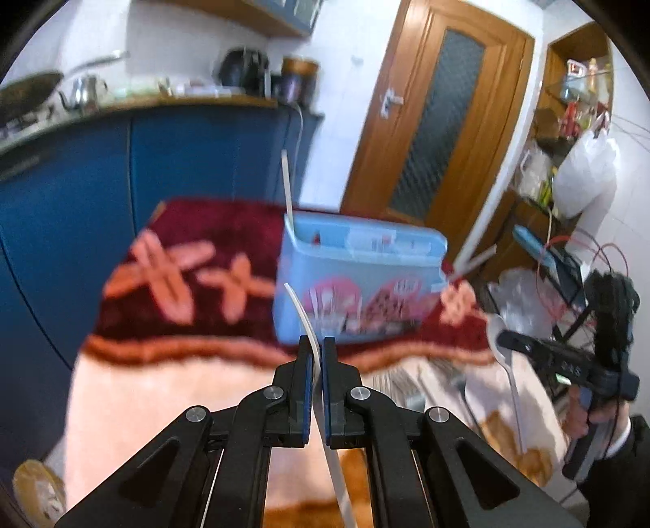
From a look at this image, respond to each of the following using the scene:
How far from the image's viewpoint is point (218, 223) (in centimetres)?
37.6

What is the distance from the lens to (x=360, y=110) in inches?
49.13

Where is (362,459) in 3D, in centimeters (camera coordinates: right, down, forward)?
(3.4, 14.5, 16.1)

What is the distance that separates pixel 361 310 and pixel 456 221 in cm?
145.8

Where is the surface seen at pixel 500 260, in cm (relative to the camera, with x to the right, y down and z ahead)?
(65.3, -6.4, 73.7)

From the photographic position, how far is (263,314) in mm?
262

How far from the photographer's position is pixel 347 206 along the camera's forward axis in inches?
59.96

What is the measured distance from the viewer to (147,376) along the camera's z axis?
0.166m

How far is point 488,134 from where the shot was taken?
1.026 meters

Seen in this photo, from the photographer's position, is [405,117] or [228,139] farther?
[405,117]

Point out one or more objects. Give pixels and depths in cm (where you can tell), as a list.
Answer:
- white plastic fork (302, 312)
- wooden door (439, 113): 106.5 cm
- blue utensil box (358, 284): 21.0 cm
- spoon (496, 331): 21.3 cm

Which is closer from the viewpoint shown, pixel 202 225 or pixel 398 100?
pixel 202 225

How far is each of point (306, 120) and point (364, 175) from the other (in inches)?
18.58

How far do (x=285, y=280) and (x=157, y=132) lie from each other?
59.1 cm

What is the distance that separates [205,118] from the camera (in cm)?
59.2

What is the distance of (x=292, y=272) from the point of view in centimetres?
19.9

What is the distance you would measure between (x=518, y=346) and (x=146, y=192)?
809 mm

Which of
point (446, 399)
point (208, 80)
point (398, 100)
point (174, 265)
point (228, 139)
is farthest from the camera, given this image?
point (398, 100)
